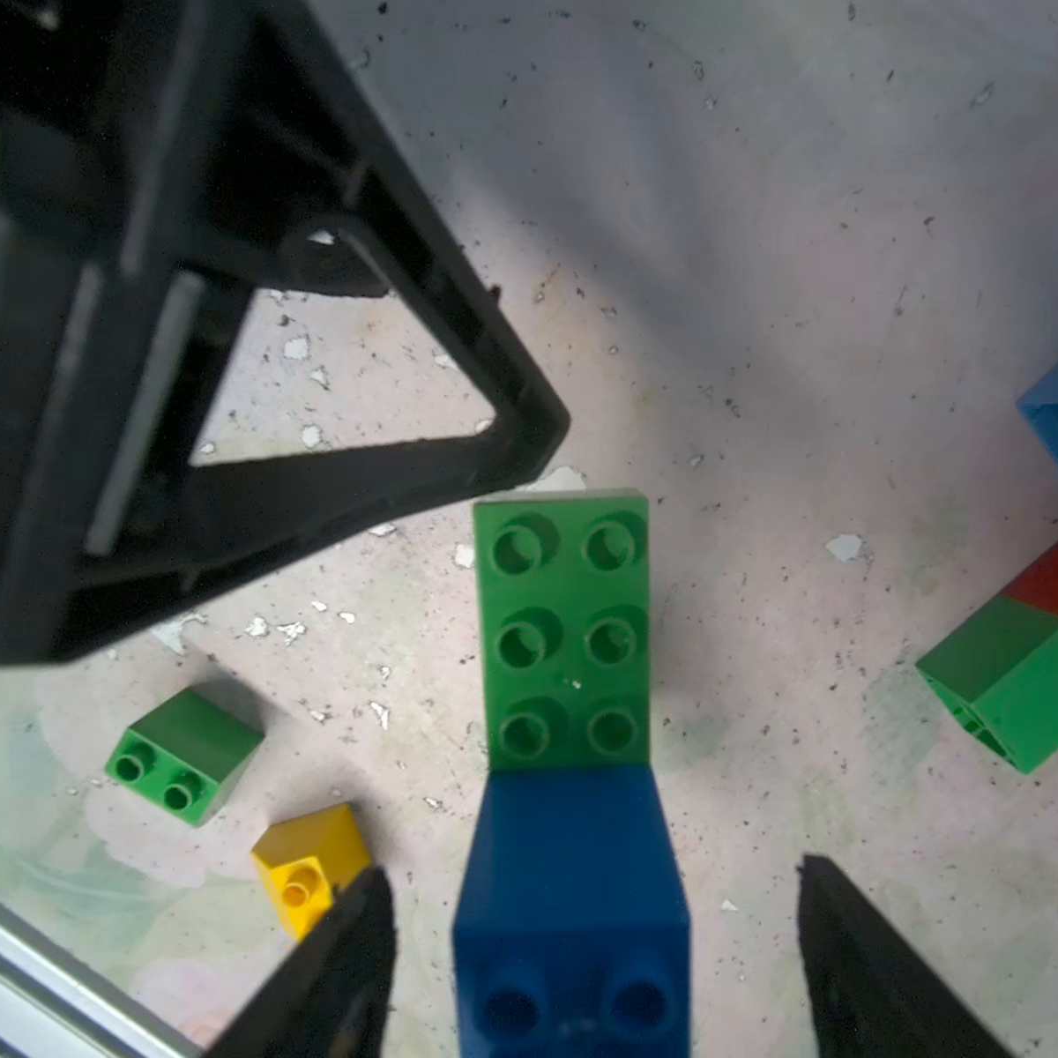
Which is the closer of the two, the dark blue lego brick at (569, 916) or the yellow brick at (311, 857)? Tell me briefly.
That would be the dark blue lego brick.
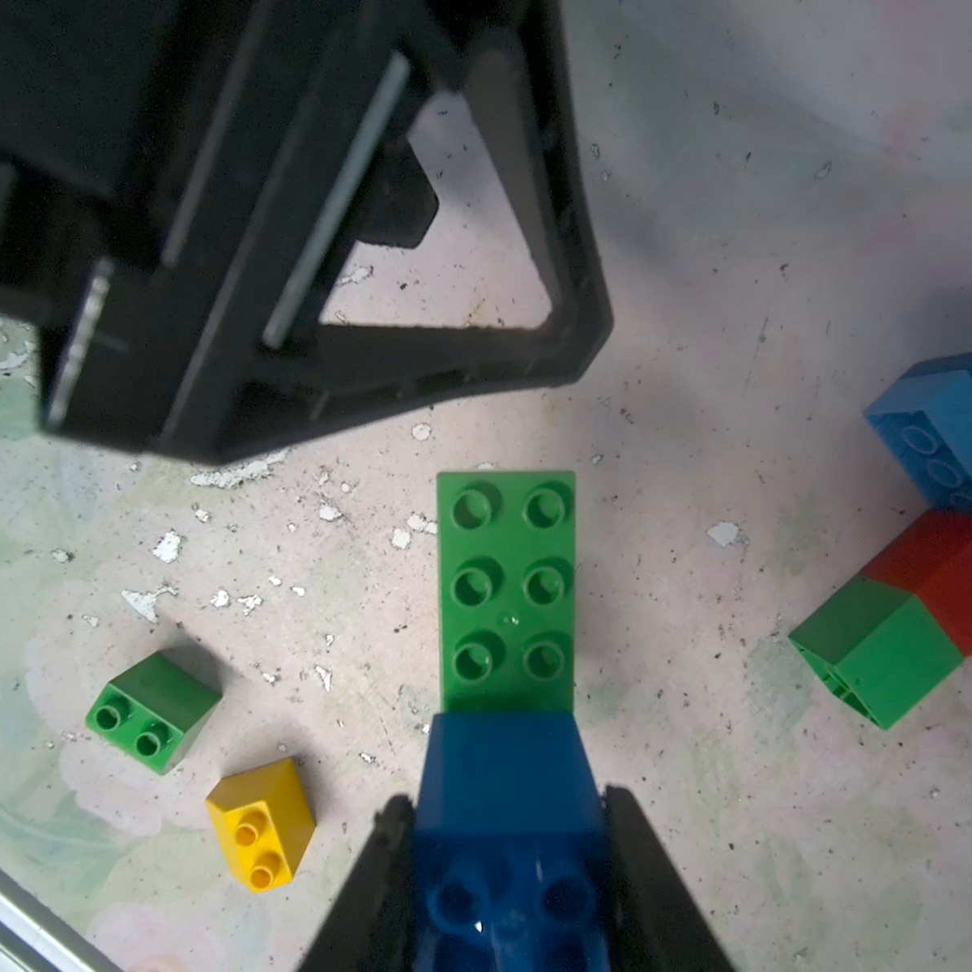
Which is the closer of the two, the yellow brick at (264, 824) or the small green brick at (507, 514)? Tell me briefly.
That would be the small green brick.
